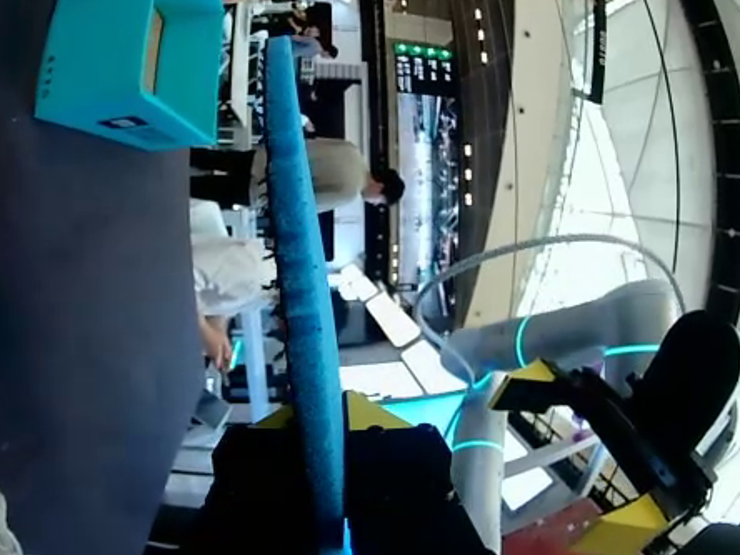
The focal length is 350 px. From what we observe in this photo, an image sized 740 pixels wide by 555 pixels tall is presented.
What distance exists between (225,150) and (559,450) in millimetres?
3149

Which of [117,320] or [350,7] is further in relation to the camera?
[350,7]

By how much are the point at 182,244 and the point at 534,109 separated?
5.616 meters

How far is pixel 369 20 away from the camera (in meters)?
6.171

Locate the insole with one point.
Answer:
(307, 300)

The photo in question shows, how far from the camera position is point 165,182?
655 millimetres

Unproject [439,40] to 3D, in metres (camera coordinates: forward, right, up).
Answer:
(6.220, 1.615, 5.003)

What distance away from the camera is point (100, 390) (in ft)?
1.194

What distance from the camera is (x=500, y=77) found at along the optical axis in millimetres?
5165

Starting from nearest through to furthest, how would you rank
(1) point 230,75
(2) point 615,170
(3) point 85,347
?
(3) point 85,347, (1) point 230,75, (2) point 615,170

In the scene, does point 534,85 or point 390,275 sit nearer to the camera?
point 534,85

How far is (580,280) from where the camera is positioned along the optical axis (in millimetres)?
4551

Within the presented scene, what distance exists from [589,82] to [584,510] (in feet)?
17.270

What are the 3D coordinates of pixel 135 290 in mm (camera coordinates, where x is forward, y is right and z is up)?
(516, -404, -29)

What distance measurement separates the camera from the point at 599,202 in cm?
435.8

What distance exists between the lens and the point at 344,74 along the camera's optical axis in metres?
6.312

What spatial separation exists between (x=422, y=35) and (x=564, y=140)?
153.67 inches

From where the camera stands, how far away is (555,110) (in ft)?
14.492
